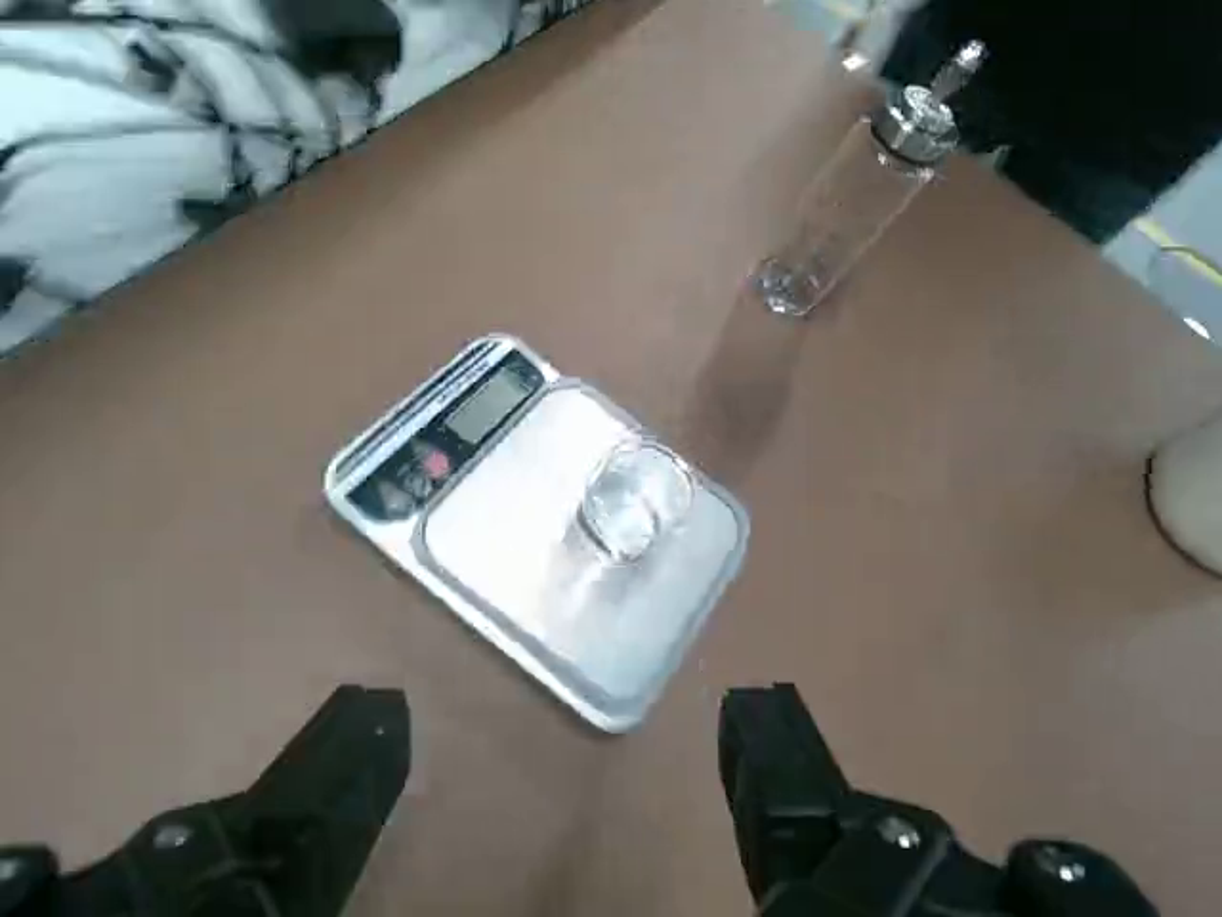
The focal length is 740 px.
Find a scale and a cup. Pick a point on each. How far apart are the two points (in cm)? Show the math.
Scale: pixel (539, 554), depth ≈ 38.4 cm
Cup: pixel (629, 501), depth ≈ 41.4 cm
Difference in the image plane ≈ 5.4 cm
Depth difference = 41.4 − 38.4 = 3.0 cm
Total distance = √(difference in the image plane² + depth difference²) = √(5.4² + 3.0²) = 6.2 cm
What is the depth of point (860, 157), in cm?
46.0
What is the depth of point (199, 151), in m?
0.401
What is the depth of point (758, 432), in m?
0.504
